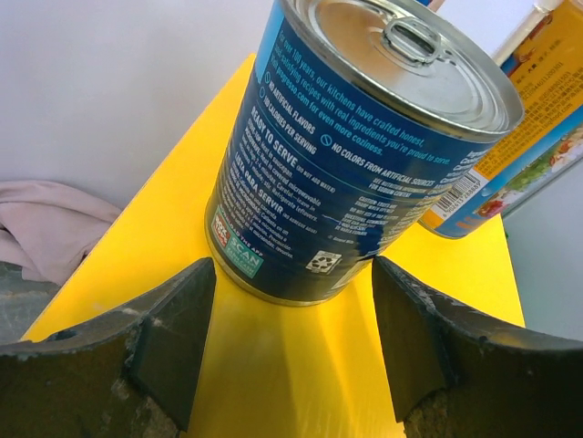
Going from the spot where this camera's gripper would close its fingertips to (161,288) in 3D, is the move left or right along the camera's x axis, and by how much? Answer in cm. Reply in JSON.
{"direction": "left", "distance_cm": 3.8}

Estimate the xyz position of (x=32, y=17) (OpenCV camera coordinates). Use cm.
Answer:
(-24.5, -18.5, 32.6)

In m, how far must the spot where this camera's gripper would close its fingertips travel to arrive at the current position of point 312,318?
0.035

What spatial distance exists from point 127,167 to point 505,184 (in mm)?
440

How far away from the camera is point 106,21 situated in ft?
1.110

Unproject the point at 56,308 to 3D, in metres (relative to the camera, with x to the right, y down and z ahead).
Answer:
(-0.088, 0.033, 0.128)

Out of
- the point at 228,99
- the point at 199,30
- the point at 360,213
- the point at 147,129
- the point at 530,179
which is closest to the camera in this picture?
the point at 360,213

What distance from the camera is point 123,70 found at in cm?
37.7

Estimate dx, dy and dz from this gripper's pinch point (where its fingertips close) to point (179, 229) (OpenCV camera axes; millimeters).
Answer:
(-53, -14, 18)

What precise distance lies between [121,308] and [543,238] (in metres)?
0.844

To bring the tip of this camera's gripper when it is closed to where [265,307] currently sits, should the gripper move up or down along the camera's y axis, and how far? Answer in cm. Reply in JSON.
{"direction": "down", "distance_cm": 2.1}

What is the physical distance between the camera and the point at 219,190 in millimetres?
141

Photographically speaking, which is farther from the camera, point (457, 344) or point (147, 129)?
point (147, 129)

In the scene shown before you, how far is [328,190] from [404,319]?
0.044 m

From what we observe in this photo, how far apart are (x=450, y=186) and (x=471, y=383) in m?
0.062

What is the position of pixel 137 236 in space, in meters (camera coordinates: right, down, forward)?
(-0.071, 0.008, 0.157)

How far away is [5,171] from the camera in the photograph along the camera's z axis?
457 millimetres

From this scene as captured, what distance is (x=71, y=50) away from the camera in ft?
1.160

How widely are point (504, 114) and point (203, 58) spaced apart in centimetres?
34.7

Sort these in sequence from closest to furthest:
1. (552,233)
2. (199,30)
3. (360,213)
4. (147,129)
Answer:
(360,213) < (199,30) < (147,129) < (552,233)

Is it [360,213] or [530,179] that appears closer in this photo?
[360,213]

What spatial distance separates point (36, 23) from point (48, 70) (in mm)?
48

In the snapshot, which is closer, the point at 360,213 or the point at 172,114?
the point at 360,213

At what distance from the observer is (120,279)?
143mm

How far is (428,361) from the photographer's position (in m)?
0.086

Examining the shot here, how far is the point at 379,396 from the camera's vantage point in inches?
6.19

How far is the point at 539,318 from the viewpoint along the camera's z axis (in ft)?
2.374
